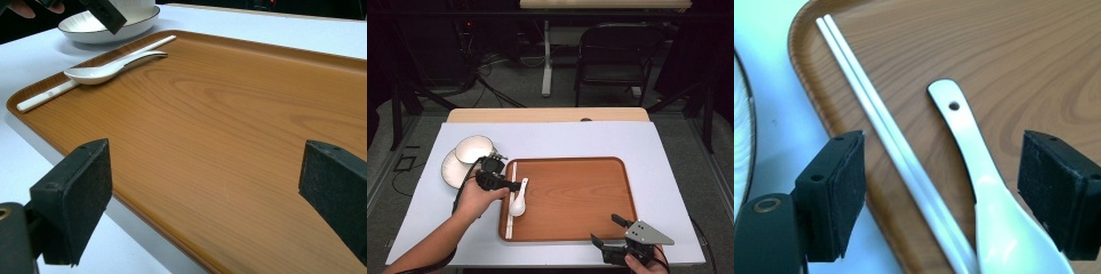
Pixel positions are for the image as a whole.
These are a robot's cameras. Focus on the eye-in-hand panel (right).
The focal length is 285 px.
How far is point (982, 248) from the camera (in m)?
0.137
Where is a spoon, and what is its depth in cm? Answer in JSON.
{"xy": [1012, 255], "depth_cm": 13.5}
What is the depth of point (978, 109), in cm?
16.1
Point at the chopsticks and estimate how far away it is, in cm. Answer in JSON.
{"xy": [890, 132], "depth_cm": 14.7}
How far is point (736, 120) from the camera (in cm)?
12.9
